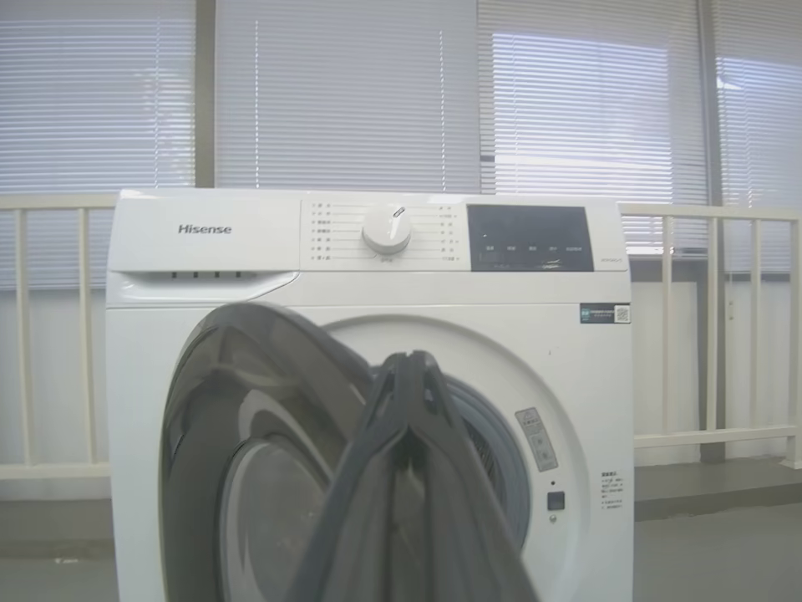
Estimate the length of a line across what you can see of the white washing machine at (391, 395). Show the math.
Physical size ≈ 55.5 cm
Edge pixels: (108, 395), (631, 395)
Apparent size = 631 - 108 = 523 px
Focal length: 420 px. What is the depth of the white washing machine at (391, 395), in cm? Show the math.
Distance from the camera = focal length × physical size / apparent size = 420 × 55.5 / 523 = 44.6 cm
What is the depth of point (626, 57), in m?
1.332
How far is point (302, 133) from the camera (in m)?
1.223
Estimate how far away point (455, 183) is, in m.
1.273
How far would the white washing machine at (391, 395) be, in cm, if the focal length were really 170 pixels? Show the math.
Distance from the camera = focal length × physical size / apparent size = 170 × 55.5 / 523 = 18.0 cm
